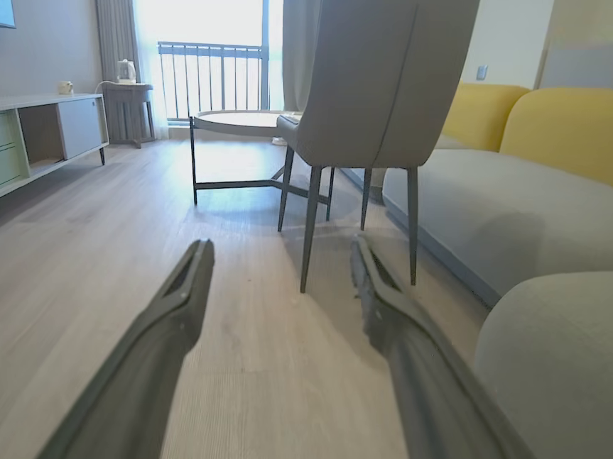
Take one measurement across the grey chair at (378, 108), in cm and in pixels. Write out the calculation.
True size: about 39.3 cm
Edge pixels: (309, 93), (442, 123)
Size in the image = sqrt((442 - 309)^2 + (123 - 93)^2) = 136 px
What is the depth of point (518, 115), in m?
1.737
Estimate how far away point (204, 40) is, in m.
3.590
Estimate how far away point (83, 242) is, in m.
1.395
